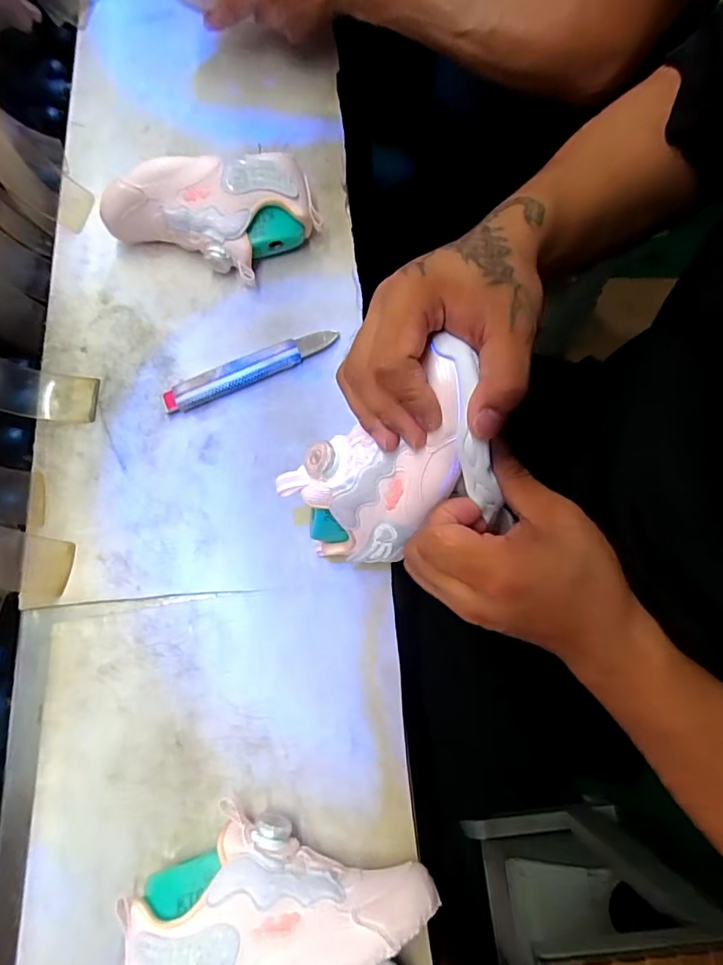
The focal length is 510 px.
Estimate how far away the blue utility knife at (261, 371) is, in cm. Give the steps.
Opposite edges: (164, 405), (339, 334)
Actual size parallel to the image plane ≈ 16.8 cm
Size in the image = √((339 − 164)² + (405 − 334)²) = 189 px
Depth = focal length × actual size / size in the image = 510 × 16.8 / 189 = 45.3 cm
